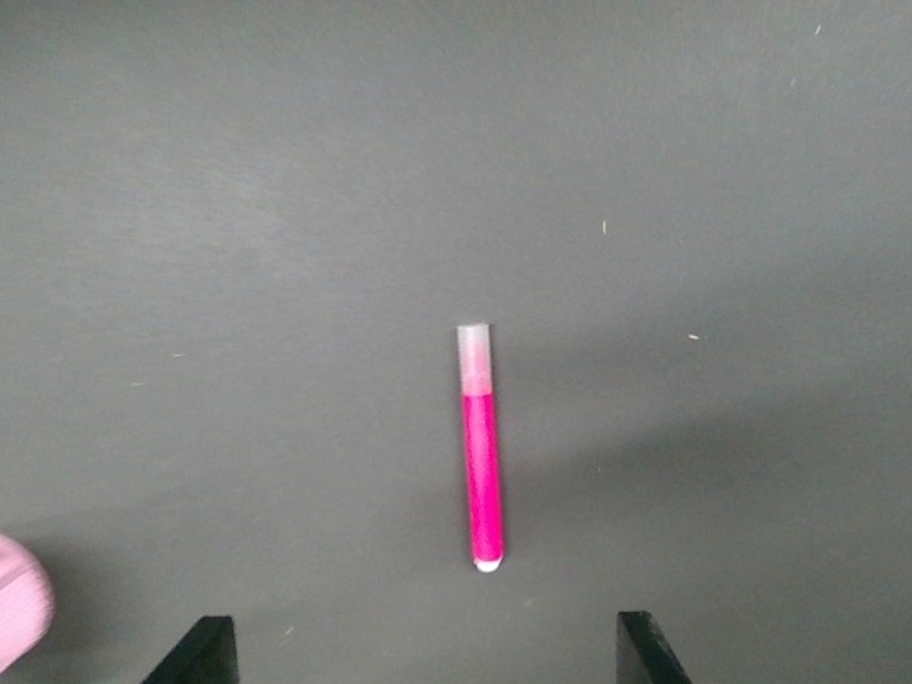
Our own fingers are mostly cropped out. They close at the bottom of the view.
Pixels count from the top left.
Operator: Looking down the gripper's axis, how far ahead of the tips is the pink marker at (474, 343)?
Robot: 181 mm
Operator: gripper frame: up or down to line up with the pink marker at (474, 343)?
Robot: up
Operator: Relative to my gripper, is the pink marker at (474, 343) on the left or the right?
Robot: right
